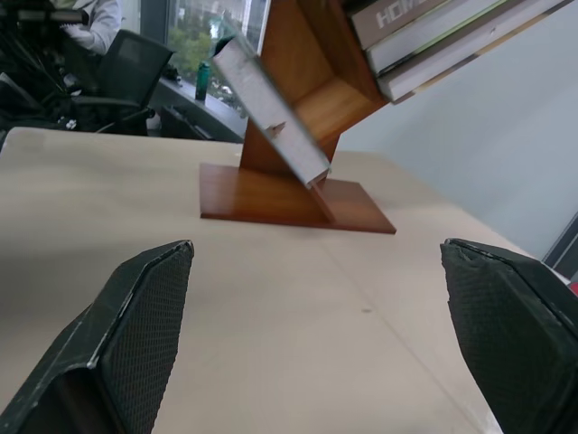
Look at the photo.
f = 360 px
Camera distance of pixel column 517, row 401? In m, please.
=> 0.067
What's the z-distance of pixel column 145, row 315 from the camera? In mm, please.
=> 71
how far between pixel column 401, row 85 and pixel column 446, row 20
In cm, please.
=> 7.7
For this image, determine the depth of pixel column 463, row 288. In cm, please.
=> 8.8
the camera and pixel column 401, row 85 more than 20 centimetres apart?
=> yes
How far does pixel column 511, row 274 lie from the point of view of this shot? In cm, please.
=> 7.3
